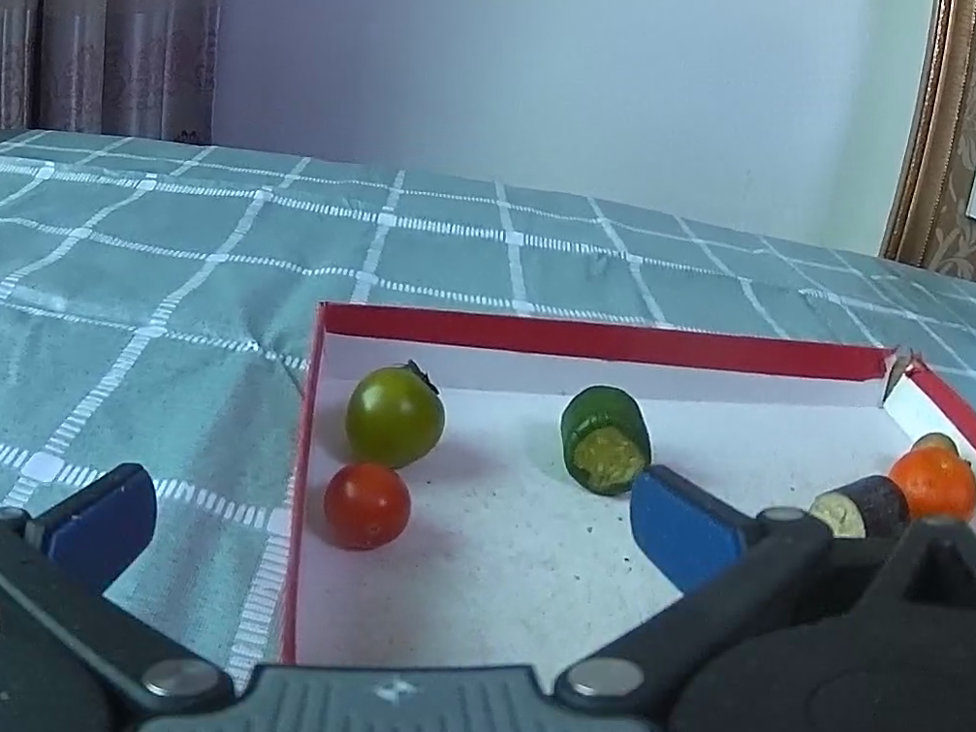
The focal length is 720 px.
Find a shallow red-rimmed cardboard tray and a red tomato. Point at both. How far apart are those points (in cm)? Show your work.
Shallow red-rimmed cardboard tray: at (509, 567), depth ≈ 21.3 cm
Red tomato: at (368, 496), depth ≈ 20.9 cm
Gap in the image plane ≈ 5.1 cm
Depth gap = 21.3 - 20.9 = 0.4 cm
Straight-line distance = √(gap in the image plane² + depth gap²) = √(5.1² + 0.4²) = 5.1 cm
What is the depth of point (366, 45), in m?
1.207
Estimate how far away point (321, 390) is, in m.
0.292
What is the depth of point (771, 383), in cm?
32.6
